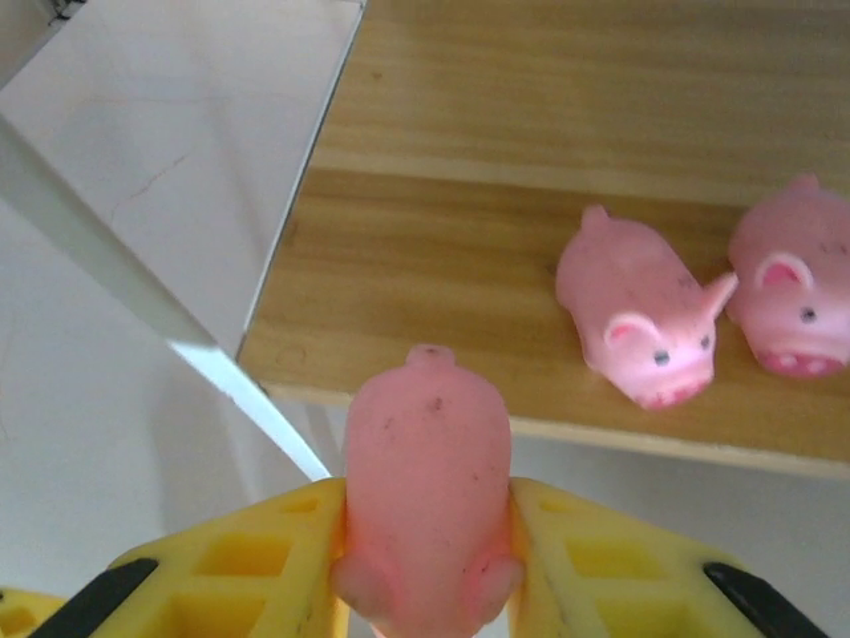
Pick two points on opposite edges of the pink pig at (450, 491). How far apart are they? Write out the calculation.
True span ~ 2.5 cm
Edges: (347, 491), (509, 491)
Apparent span = 509 - 347 = 162 px
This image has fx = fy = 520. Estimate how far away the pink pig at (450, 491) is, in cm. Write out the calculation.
Depth = focal length * true span / apparent span = 520 * 2.5 / 162 = 8.0 cm
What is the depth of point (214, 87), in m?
0.446
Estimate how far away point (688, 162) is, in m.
0.172
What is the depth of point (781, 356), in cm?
12.8
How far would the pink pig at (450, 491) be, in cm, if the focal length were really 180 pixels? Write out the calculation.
Depth = focal length * true span / apparent span = 180 * 2.5 / 162 = 2.8 cm
